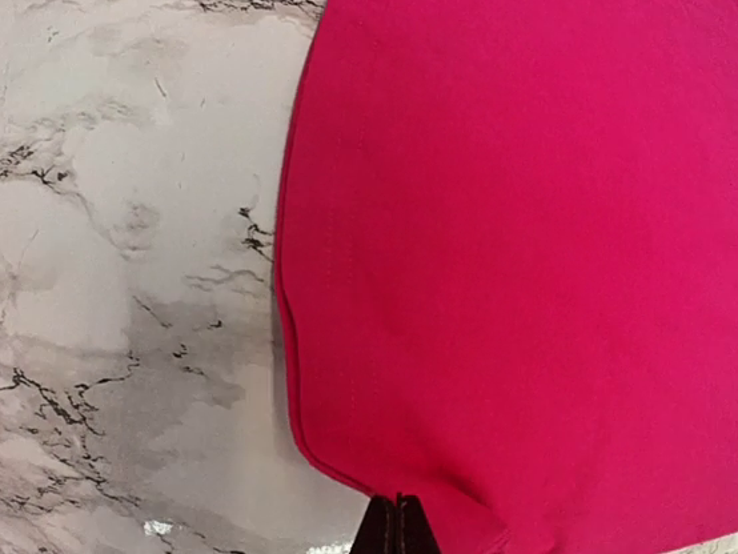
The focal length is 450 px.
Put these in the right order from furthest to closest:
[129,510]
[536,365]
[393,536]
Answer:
[536,365]
[129,510]
[393,536]

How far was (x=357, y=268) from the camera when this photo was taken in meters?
0.138

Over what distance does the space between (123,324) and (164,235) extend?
0.030 m

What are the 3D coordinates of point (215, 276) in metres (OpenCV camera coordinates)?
(-0.046, 0.000, 0.130)

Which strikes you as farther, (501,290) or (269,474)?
(501,290)

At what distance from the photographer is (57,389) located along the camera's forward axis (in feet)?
0.375

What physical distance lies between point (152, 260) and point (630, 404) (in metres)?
0.179

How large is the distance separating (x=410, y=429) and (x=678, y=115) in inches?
8.02

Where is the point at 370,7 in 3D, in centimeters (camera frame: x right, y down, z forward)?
(0.0, -10.5, 15.4)

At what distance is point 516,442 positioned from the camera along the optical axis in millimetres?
138

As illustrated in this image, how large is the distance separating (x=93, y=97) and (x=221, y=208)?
0.215ft

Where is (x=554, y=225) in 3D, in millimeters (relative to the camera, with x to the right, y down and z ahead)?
(68, -19, 155)

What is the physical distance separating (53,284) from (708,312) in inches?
10.35

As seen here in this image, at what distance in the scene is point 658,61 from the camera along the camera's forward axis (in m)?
0.188

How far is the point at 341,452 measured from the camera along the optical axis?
127mm

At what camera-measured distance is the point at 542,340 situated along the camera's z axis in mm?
147

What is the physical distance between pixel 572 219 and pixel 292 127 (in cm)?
10.7

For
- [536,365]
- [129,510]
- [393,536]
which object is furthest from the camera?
[536,365]

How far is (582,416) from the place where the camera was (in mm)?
145

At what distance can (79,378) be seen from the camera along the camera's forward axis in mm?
116

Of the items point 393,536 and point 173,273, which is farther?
point 173,273

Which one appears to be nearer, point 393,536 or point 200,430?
point 393,536

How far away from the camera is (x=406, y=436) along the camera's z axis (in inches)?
5.20
